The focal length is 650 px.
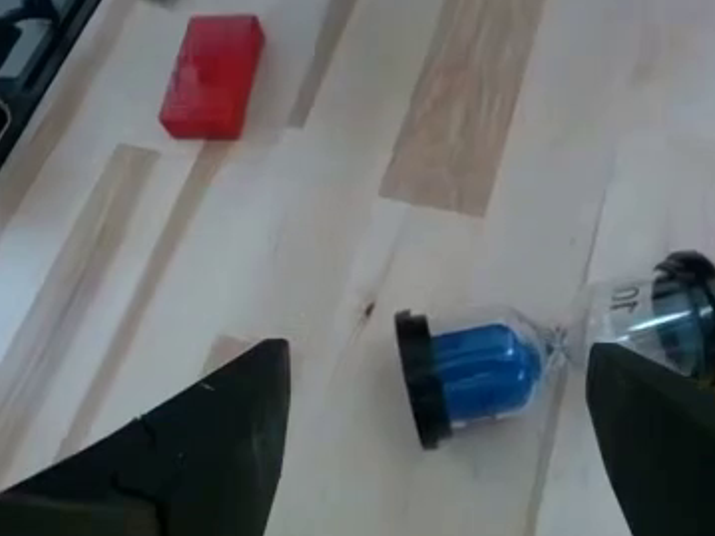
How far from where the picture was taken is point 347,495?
8.92 inches

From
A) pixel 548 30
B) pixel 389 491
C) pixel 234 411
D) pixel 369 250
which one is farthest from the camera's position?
pixel 548 30

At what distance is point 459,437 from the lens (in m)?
0.228

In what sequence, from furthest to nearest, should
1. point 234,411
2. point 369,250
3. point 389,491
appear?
point 369,250
point 389,491
point 234,411

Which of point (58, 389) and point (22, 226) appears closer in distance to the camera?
point (58, 389)

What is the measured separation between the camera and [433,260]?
25.6cm

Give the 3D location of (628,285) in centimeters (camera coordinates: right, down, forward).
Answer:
(9.0, 0.6, 21.1)

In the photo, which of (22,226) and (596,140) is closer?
(596,140)

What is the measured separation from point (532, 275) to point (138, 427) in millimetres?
196

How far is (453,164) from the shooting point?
271 millimetres

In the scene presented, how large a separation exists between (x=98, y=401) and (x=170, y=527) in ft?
0.703

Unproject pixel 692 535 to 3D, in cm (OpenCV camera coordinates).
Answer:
(4.0, 3.2, 7.5)

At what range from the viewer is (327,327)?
0.253m

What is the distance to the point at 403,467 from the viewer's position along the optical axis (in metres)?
0.227

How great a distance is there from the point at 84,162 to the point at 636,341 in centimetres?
25.1

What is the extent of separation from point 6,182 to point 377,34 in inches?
7.47

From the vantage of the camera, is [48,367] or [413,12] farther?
[413,12]

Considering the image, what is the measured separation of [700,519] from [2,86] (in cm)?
34.8

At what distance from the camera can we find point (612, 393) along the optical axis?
95 mm

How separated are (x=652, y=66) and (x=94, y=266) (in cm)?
25.6

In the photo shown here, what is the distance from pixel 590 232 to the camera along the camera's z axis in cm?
24.9

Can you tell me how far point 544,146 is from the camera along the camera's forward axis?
26.7 centimetres

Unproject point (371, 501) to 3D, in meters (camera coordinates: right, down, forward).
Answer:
(0.005, 0.080, 0.225)
